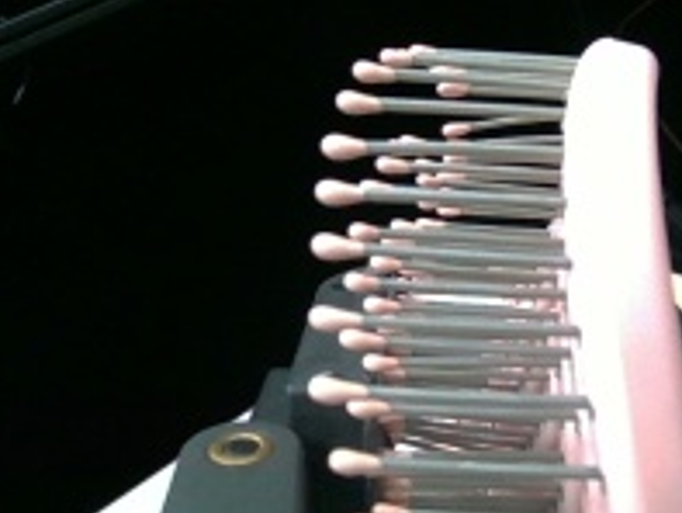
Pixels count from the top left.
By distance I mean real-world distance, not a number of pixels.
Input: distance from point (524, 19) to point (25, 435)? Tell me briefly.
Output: Roughly 102.8 cm.
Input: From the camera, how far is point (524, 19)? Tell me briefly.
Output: The camera is 129.5 cm from point (524, 19).
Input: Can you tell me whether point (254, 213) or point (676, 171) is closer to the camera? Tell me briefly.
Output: Going with point (254, 213).
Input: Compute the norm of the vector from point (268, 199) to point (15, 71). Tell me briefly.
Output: roughly 37.6 cm
